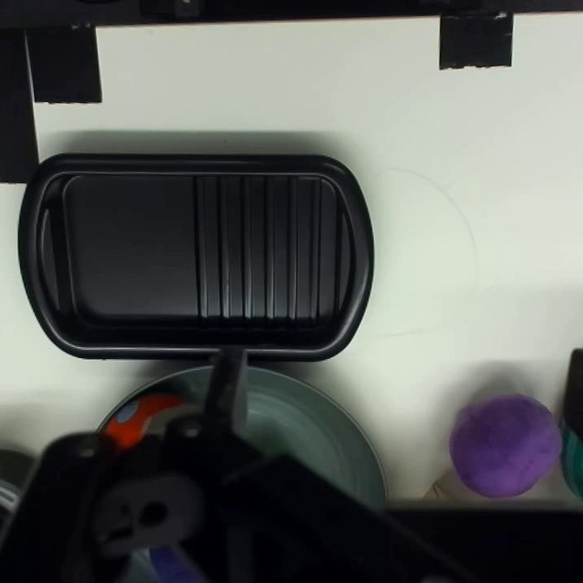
Query: how long is the black tray seen at (194, 253)
[inches]
Result: 10.1 inches
Query: 3 inches wide hole, the black tray seen at (194, 253) pass or not
Result: no
Query: Quick one: depth of the purple ball seen at (504, 442)? [inches]
Result: 16.8 inches
Query: Between the black tray seen at (194, 253) and the purple ball seen at (504, 442), what's the distance? [inches]
Result: 10.5 inches
